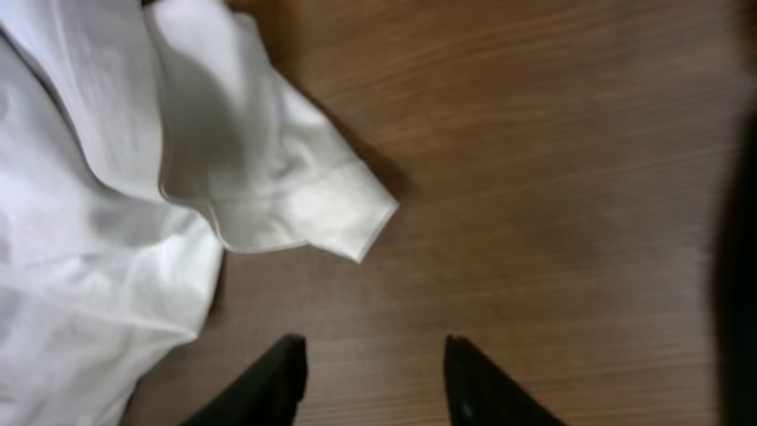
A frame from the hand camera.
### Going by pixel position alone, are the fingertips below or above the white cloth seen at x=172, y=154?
below

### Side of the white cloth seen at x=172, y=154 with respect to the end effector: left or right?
left

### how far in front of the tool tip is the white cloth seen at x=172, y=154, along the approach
0.063 meters

